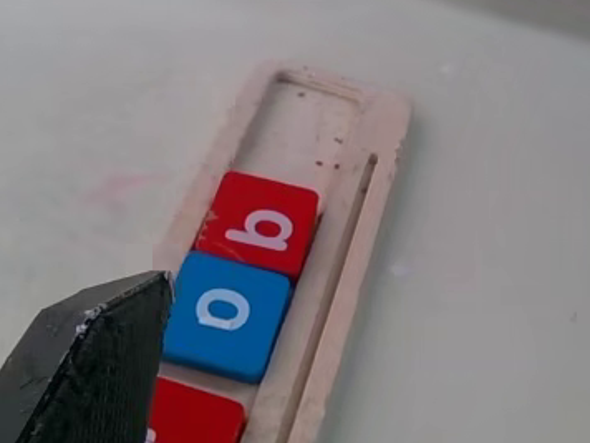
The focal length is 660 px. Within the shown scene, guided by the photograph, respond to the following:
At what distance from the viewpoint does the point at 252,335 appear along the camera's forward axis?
178 millimetres

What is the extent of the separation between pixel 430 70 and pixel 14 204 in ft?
0.519

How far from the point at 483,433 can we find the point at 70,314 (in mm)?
135

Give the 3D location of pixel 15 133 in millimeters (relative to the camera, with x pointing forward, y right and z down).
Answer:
(225, -93, -29)

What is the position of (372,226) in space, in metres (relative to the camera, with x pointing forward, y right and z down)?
(0.208, 0.025, 0.002)

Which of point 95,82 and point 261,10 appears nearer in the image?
point 95,82

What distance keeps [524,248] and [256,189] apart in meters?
0.090

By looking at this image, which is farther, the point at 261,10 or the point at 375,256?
the point at 261,10

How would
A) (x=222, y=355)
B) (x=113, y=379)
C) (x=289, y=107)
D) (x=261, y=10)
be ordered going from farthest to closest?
1. (x=261, y=10)
2. (x=289, y=107)
3. (x=222, y=355)
4. (x=113, y=379)

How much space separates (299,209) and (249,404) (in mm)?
61

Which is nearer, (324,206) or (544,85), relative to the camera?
(324,206)

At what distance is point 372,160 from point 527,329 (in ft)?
0.252

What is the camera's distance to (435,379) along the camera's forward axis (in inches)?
7.28

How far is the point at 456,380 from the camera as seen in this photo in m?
0.185

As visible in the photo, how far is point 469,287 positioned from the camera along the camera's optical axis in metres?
0.203

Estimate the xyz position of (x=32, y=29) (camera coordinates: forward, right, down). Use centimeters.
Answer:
(25.3, -9.8, -7.2)

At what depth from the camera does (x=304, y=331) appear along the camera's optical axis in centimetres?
18.5

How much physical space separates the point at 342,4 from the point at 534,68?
3.30 inches

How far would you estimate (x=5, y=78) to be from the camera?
238 millimetres

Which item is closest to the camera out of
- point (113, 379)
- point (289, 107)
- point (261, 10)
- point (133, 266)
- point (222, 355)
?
point (113, 379)

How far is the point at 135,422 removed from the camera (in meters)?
0.087

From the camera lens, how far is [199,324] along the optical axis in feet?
0.587

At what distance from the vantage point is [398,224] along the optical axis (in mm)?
215
